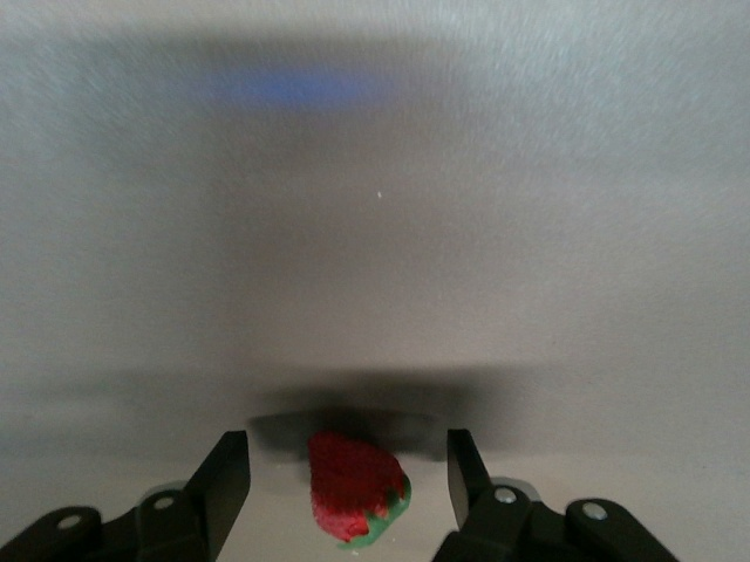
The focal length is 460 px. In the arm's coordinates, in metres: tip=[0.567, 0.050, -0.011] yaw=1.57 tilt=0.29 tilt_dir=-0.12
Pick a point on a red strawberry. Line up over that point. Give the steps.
Red strawberry: at (360, 482)
Going straight down, the gripper lands at: (348, 447)
Gap right in the image ≈ 0.006 m
Gap up in the image ≈ 0.008 m (measured in the arm's xy plane; from this camera angle, the point appears below the landing spot)
Image right, in the arm's axes = (cos(yaw), sin(yaw)) = (cos(1.57), sin(1.57)) = (0.001, 1.000)
Image up, in the arm's axes = (-sin(yaw), cos(yaw)) = (-1.000, 0.001)
Move = gap right × image right + gap up × image up = 0.006 × (0.001, 1.000) + 0.008 × (-1.000, 0.001) = (-0.008, 0.006) m
New position = tip + move = (0.567, 0.050) + (-0.008, 0.006) = (0.559, 0.056) m
Distance to move = √((-0.008)² + 0.006²) = 0.010 m
Lined up before moving (within 0.02 m)? 0.010 < 0.02, so yes
